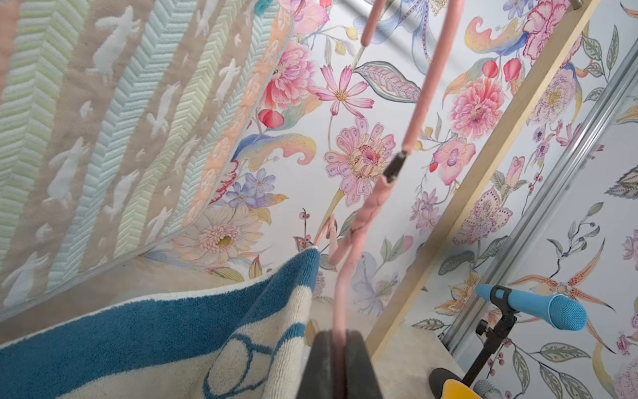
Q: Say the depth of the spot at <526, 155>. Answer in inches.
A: Around 27.7 inches.
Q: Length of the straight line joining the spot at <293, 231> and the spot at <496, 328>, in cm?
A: Best guess: 41.0 centimetres.
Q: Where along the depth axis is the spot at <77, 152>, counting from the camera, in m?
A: Close to 0.203 metres.
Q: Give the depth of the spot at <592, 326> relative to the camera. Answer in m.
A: Close to 0.633 metres.
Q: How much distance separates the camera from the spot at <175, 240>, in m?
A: I'd estimate 0.531 metres.
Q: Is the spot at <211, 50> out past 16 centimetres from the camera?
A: yep
